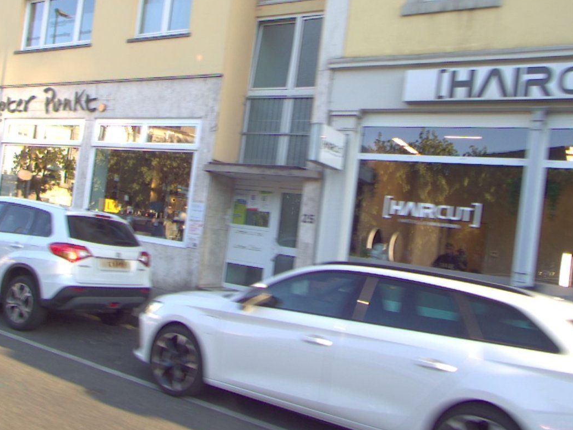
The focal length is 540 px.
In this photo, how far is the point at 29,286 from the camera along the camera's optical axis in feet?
21.5

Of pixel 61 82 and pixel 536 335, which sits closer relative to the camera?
pixel 536 335

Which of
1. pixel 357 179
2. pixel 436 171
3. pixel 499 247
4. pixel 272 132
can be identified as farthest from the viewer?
pixel 436 171

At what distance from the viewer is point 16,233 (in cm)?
689

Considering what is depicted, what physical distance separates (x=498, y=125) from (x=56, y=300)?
681cm

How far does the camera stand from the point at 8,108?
14381 millimetres

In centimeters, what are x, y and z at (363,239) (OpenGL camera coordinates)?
(160, -50, -1136)

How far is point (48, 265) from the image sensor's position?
644 centimetres

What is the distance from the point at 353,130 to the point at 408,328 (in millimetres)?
5895

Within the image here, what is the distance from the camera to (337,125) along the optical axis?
9643 millimetres

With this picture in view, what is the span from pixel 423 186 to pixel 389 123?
5.10 m

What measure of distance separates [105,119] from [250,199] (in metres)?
4.10

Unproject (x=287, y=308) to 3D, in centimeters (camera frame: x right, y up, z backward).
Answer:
(0, -76, -454)

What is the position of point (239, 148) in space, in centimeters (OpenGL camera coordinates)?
(-101, 136, -1161)

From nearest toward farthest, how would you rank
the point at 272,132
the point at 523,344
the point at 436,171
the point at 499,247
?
the point at 523,344, the point at 272,132, the point at 499,247, the point at 436,171

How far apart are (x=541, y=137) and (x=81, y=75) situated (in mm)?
10286

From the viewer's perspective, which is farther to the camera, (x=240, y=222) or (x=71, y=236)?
(x=240, y=222)

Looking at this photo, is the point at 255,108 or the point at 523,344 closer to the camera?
the point at 523,344

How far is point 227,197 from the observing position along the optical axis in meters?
11.4

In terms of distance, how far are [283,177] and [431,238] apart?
5208 millimetres

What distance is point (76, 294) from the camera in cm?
642

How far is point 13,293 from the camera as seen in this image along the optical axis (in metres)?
6.74

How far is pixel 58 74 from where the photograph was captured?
13540mm
